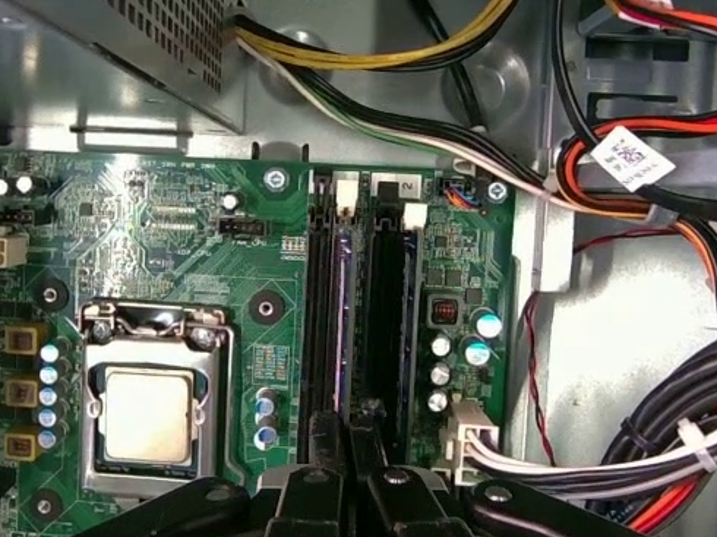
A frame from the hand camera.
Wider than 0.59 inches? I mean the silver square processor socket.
yes
